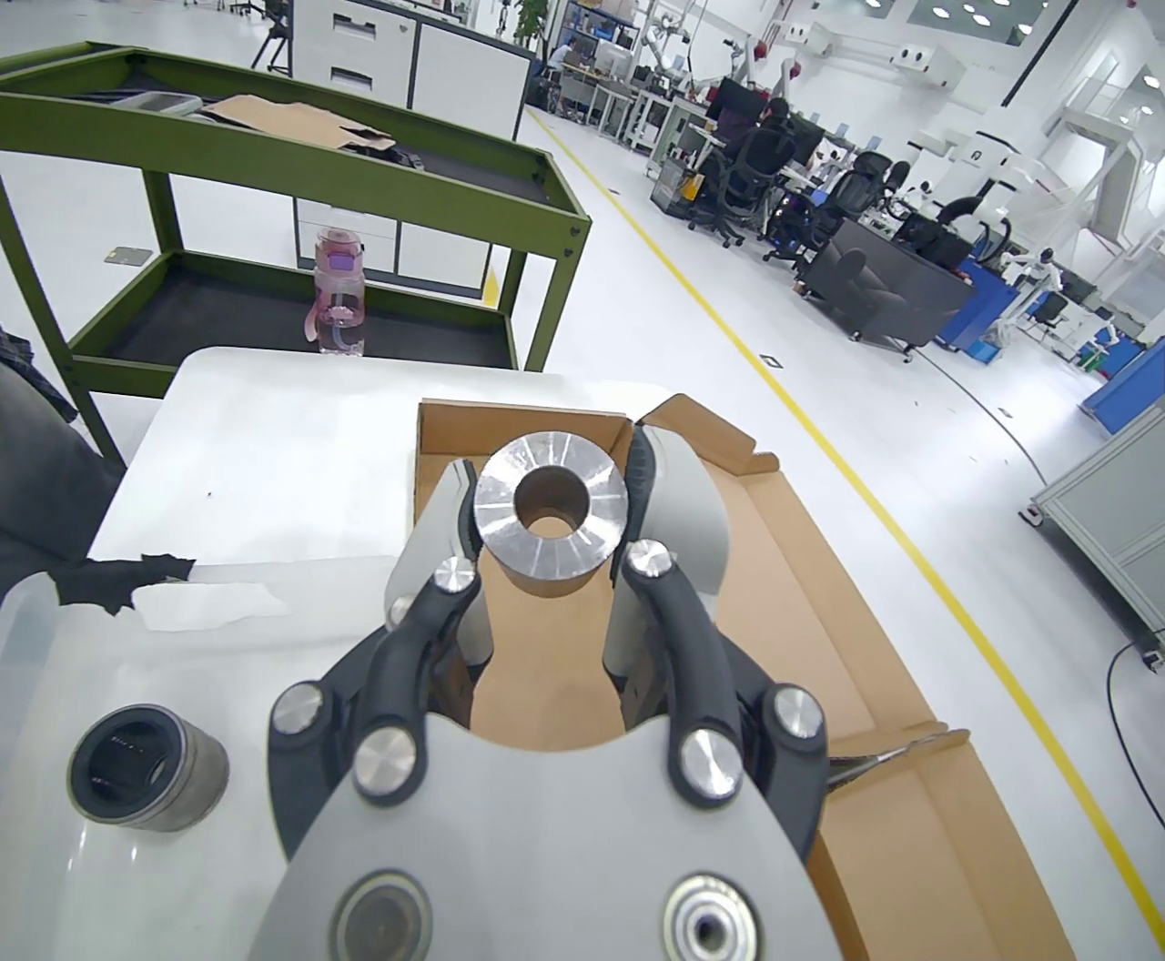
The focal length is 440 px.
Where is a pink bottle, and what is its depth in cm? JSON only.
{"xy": [338, 311], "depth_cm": 71.9}
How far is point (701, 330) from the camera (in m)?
2.32
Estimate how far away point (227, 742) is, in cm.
25.6
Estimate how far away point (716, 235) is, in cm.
392.5
